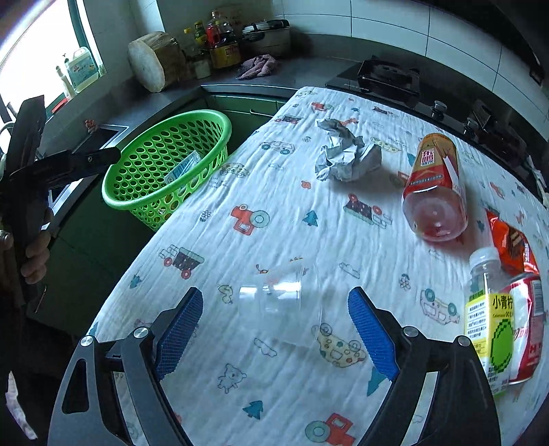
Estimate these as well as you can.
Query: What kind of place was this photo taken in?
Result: It looks like a kitchen with a tiled wall and a dark countertop.
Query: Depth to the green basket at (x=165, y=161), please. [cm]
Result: 44.6 cm.
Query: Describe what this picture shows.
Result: A gripper reaches over a patterned tablecloth with a clear cup, a crumpled wad, bottles, cans and a green basket around it.
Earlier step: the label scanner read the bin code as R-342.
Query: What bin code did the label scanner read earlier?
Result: R-342
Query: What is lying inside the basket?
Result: a small packet
